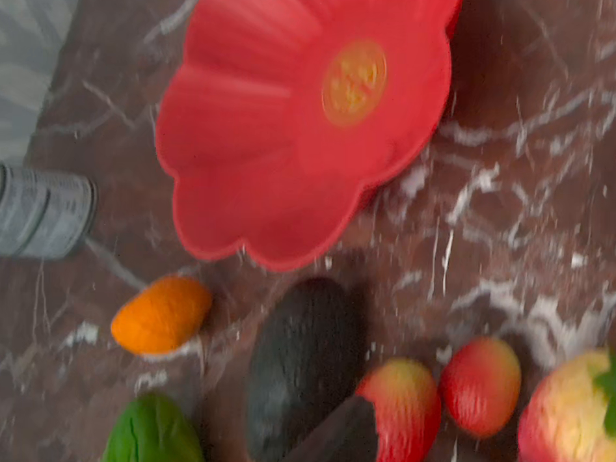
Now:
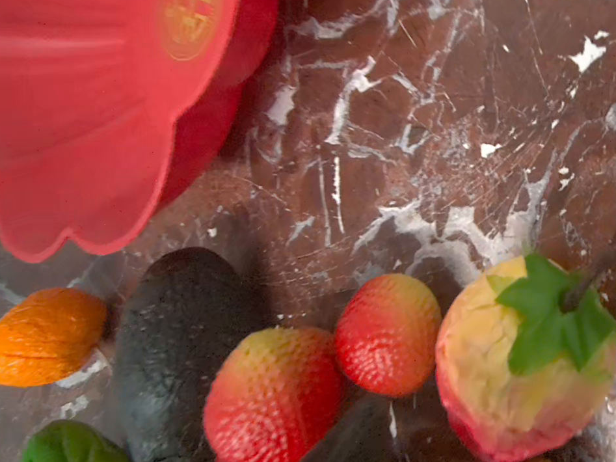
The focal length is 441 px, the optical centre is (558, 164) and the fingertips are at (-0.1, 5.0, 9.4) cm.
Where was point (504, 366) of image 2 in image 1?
[599, 430]
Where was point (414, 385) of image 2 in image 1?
[495, 431]
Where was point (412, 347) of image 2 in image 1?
[501, 400]
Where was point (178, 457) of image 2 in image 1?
[282, 445]
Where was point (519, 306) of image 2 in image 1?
[608, 389]
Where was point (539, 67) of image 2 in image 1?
out of view
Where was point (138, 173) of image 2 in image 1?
[288, 204]
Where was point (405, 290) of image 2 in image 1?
[504, 354]
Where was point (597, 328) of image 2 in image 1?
out of view
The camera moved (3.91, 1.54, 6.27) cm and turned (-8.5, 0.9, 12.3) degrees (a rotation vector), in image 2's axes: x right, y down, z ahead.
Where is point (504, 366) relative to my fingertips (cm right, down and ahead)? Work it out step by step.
Match in image 1: (599, 430)
Lens distortion: small
Without the rotation = (599, 430) rotated by (8.5, -0.9, -12.3) degrees = (634, 335)
Shift in x = 634 - 504 = 130 px
Pixels from centre = 634 - 558 = 76 px
Depth = (focal length · move right - pixels from centre · move ahead) / shift = (441 · 3.91 - 76 · 6.27) / 130 = (1724.31 - 476.52) / 130 = 1247.79 / 130 = 9.6 cm
Right of the camera ≈ -1.2 cm
Down from the camera ≈ 4.1 cm
From the fingertips = (right, down, depth) - fingertips = (-1.2, 4.1, 9.6) - (-0.1, 5.0, 9.4) = (-1.1, -0.9, 0.2) cm
Would the fingertips close on that exact spot? maybe
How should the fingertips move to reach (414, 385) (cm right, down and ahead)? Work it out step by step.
Match in image 1: (495, 431)
Lens distortion: small
Without the rotation = (495, 431) rotated by (8.5, -0.9, -12.3) degrees = (540, 356)
Shift in x = 540 - 414 = 126 px
Pixels from centre = 540 - 558 = -18 px
Depth = (focal length · move right - pixels from centre · move ahead) / shift = (441 · 3.91 - (-18) · 6.27) / 126 = (1724.31 - (-112.86)) / 126 = 1837.17 / 126 = 14.6 cm
Right of the camera ≈ -4.7 cm
Down from the camera ≈ 6.8 cm
From the fingertips = (right, down, depth) - fingertips = (-4.7, 6.8, 14.6) - (-0.1, 5.0, 9.4) = (-4.6, 1.8, 5.2) cm
Would the fingertips close on that exact spot? no
